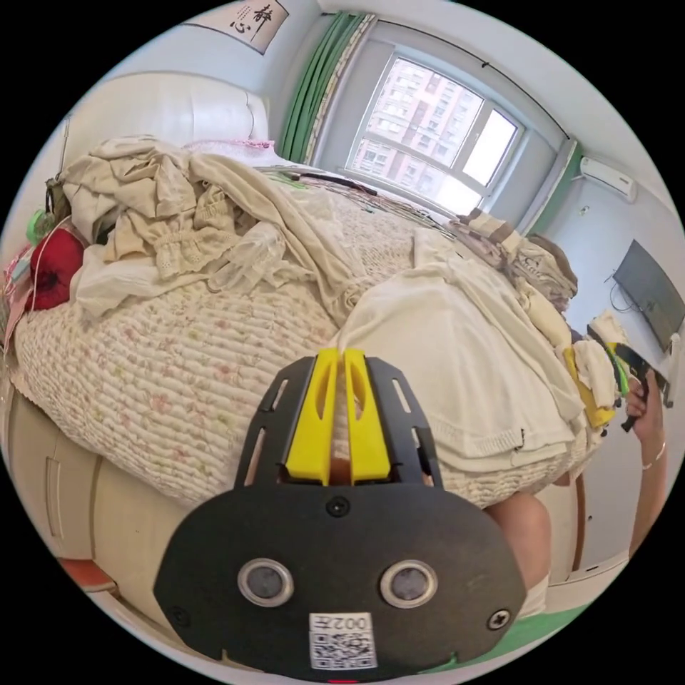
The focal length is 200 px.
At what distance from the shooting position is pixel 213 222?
0.739 ft

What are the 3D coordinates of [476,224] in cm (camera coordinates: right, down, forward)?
(76.2, -73.4, 90.6)

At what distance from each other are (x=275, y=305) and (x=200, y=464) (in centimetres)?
18.0

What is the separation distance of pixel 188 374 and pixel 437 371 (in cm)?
28.5

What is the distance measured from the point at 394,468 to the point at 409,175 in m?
3.174

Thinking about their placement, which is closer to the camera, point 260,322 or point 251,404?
point 251,404

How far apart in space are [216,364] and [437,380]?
25.3cm

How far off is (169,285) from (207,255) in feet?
0.227

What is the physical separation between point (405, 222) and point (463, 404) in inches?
36.93

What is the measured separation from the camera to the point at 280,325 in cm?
21.0

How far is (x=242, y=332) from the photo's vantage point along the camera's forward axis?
0.189m

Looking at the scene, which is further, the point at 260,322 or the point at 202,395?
the point at 260,322

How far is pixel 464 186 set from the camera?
1.995 meters

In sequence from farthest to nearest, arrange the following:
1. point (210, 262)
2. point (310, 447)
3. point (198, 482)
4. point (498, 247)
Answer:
point (498, 247)
point (210, 262)
point (198, 482)
point (310, 447)

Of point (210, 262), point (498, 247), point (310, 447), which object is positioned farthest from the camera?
point (498, 247)

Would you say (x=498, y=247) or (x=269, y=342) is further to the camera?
(x=498, y=247)

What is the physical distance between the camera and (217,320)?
0.612 ft

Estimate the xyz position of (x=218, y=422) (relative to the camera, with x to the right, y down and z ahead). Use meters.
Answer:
(-0.108, 0.061, 0.145)

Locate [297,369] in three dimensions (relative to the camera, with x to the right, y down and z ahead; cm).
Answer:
(-2.5, 1.0, 10.2)

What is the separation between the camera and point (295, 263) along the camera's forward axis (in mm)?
246

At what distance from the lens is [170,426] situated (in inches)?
5.12

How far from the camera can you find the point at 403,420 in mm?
77

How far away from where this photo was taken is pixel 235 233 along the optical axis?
26.6 centimetres
